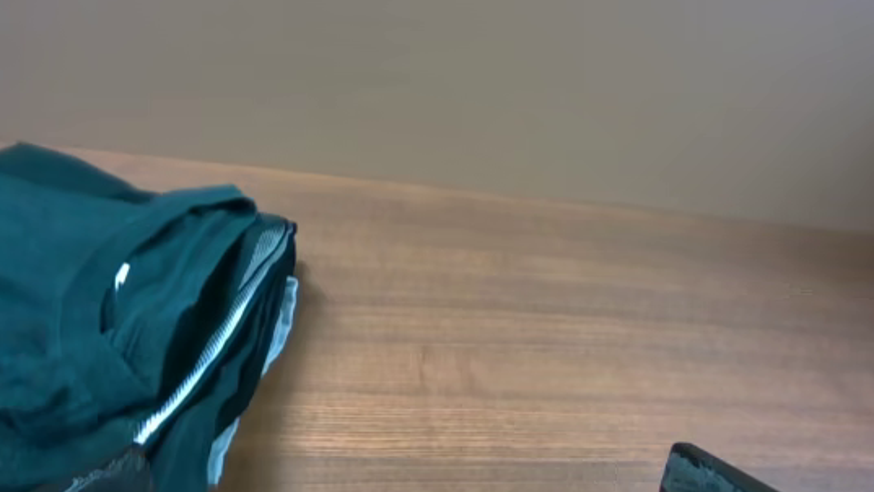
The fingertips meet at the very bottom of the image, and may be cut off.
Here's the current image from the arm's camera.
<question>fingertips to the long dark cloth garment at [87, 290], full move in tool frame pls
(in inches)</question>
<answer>left 6.6 in, down 2.0 in, forward 6.7 in</answer>
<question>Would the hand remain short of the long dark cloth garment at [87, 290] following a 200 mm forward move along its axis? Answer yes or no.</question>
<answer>no</answer>
